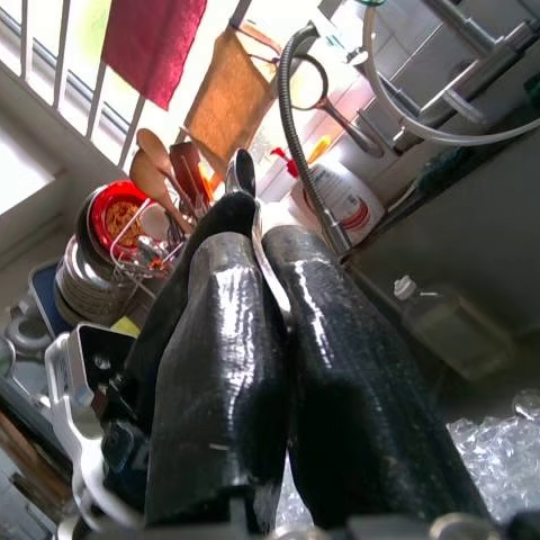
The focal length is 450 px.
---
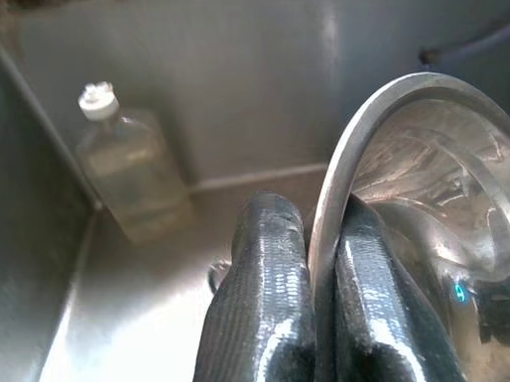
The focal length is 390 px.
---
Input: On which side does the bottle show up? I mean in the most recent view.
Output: left
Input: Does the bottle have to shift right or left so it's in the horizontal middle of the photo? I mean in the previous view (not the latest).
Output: left
